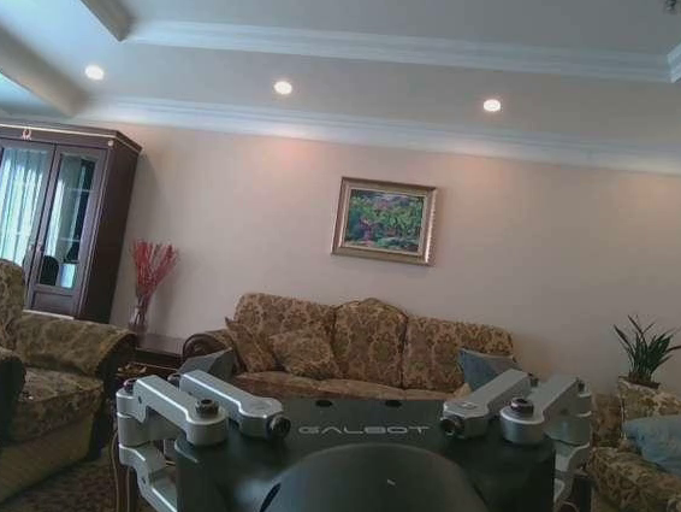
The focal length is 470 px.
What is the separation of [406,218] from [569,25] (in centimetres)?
174.9

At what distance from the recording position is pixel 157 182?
4.06m

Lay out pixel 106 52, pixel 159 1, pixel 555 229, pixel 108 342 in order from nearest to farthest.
pixel 108 342, pixel 159 1, pixel 106 52, pixel 555 229

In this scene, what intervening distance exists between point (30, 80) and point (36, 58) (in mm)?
185

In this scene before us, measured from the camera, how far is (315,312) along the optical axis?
3553 mm

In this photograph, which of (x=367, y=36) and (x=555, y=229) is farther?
(x=555, y=229)

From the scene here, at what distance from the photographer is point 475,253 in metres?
3.83

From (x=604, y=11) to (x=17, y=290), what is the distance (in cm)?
346.7

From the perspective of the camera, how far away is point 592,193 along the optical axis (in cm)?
383.0

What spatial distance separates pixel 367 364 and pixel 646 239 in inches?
95.27

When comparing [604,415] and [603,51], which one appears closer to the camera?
[604,415]

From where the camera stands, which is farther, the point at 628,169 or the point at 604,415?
the point at 628,169

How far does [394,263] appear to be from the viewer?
3860 millimetres

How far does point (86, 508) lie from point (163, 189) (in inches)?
107.75

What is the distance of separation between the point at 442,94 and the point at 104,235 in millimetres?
2841

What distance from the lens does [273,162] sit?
4020 mm

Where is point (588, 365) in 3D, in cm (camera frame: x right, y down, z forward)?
(190.6, 84.1, 366.7)

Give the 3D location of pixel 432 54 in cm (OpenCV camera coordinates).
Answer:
(57.8, -126.5, 295.5)

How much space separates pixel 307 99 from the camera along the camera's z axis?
12.269 feet

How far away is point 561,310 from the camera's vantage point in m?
3.73

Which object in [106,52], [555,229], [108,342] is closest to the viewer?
[108,342]

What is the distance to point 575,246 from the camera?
3786mm

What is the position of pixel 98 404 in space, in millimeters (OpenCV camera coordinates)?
(-1177, 720, 2241)
